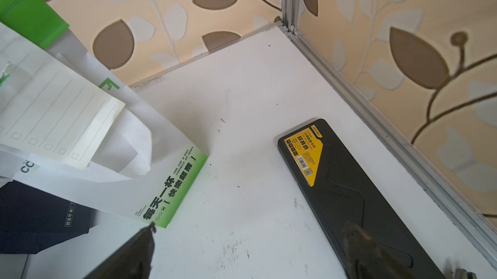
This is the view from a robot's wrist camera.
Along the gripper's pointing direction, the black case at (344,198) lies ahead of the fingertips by 13.2 cm.
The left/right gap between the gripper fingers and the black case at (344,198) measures 13.2 cm to the right.
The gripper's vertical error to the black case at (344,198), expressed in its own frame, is 10.5 cm down.
